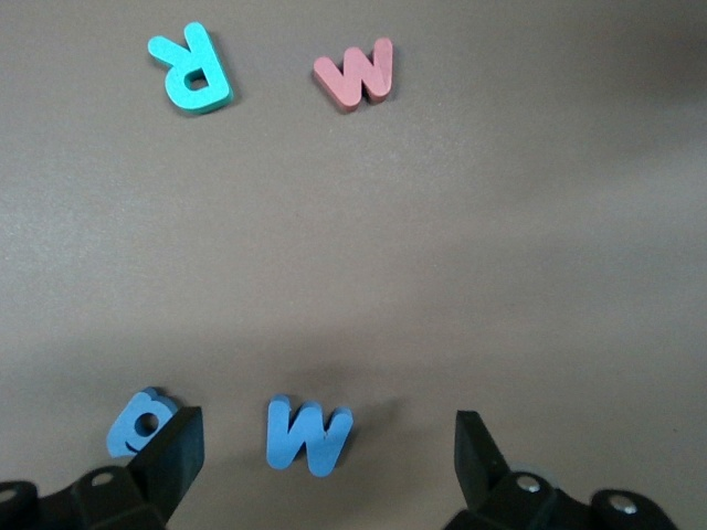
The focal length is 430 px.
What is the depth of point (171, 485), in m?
0.126
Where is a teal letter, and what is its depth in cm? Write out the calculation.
Pixel: (190, 63)
Endpoints: (179, 45), (208, 111)
Apparent span = sqrt((208 - 179)^2 + (111 - 45)^2) = 72 px
True span: about 2.9 cm
Distance from the camera = focal length * true span / apparent span = 430 * 2.9 / 72 = 17.3 cm
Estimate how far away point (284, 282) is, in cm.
19.4
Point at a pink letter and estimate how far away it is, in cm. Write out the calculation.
Pixel: (345, 87)
Endpoints: (324, 88), (392, 66)
Apparent span = sqrt((392 - 324)^2 + (88 - 66)^2) = 71 px
True span: about 3.1 cm
Distance from the camera = focal length * true span / apparent span = 430 * 3.1 / 71 = 18.8 cm
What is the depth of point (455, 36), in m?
0.193
